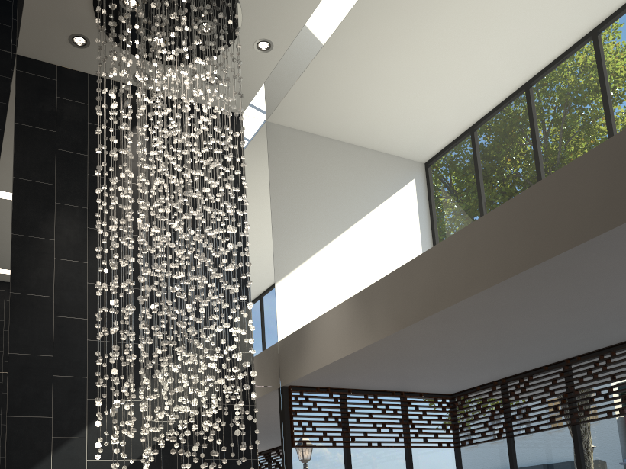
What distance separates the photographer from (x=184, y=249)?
630cm

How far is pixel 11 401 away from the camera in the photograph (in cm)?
549

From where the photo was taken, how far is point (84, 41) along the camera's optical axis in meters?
6.86

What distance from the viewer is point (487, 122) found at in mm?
8274

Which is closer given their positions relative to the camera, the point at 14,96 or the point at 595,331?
the point at 595,331

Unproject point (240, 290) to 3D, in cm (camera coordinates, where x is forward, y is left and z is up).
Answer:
(704, 77, -58)

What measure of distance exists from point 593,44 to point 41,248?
565 cm

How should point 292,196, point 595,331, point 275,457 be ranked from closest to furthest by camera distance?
point 595,331 < point 275,457 < point 292,196

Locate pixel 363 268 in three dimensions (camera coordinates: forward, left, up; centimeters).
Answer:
(798, -60, -40)

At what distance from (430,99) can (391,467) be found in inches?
164

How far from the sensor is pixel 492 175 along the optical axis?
8016 mm

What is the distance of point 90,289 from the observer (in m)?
6.26

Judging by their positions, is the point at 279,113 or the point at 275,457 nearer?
the point at 275,457

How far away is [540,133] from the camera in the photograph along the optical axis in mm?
7476

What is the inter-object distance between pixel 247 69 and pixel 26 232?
2766mm

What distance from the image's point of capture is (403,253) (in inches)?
330

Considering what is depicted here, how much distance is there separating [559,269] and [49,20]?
503 cm

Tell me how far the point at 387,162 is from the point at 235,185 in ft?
7.36

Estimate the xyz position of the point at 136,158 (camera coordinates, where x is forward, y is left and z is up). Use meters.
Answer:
(7.08, 1.79, 0.74)

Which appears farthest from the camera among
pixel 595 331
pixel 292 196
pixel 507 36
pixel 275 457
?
pixel 292 196

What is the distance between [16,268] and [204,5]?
2875mm

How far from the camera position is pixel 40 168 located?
21.5 feet
